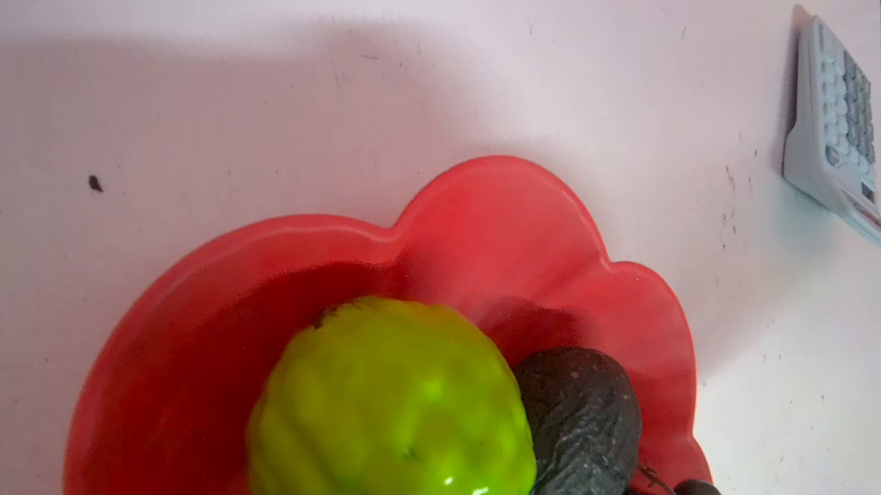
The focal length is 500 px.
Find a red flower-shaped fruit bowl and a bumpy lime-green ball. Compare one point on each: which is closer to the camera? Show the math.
Red flower-shaped fruit bowl: pixel (491, 246), depth: about 15.9 cm
Bumpy lime-green ball: pixel (392, 468), depth: about 10.3 cm
Compare the depths: 10.3 < 15.9
Closer to the camera: bumpy lime-green ball
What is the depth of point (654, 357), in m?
0.20
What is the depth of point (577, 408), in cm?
16.7
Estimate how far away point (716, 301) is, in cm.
30.9
